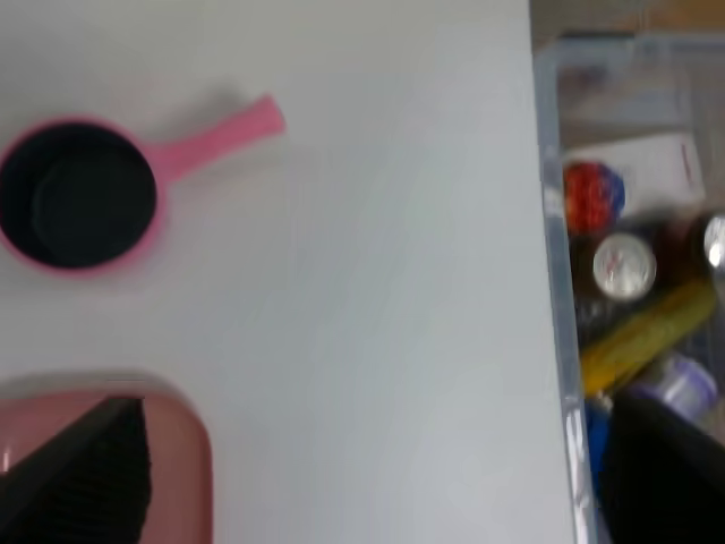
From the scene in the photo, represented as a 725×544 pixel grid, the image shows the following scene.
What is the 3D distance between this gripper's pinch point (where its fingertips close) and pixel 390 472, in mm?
318

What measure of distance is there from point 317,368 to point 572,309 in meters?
0.17

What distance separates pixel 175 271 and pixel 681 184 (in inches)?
19.52

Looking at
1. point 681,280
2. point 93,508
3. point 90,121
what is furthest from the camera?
point 681,280

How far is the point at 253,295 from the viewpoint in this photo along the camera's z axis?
423mm

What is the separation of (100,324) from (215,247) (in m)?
0.08

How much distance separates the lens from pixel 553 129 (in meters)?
0.45

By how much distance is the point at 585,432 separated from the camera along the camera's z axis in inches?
17.38

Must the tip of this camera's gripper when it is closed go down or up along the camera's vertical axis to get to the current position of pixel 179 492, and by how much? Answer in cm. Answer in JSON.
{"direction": "down", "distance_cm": 9.7}

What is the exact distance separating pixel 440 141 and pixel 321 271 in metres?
0.12

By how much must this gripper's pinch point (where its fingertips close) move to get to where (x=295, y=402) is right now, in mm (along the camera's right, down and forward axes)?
(-45, 47, 301)

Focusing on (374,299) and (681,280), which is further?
(681,280)

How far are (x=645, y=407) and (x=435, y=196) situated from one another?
336 mm

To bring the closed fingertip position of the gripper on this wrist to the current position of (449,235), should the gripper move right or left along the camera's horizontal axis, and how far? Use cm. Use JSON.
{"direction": "right", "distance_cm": 5.3}

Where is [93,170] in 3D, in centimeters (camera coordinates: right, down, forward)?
(-15.4, -6.1, 39.8)

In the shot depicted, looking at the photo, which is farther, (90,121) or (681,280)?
(681,280)

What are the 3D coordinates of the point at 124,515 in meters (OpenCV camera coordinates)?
(-0.041, 0.041, 0.119)

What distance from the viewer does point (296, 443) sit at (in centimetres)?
41.9

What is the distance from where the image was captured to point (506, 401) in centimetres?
43.7

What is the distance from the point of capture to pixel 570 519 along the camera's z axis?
1.422 ft

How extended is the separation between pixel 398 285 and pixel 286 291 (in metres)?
0.07

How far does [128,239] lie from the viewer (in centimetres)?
39.9

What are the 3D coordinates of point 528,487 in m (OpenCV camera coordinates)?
(0.106, 0.133, 0.433)

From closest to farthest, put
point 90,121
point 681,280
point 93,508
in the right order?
point 93,508 → point 90,121 → point 681,280

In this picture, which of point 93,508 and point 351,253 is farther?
point 351,253

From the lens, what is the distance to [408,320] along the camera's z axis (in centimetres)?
43.4

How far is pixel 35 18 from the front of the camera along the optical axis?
413mm
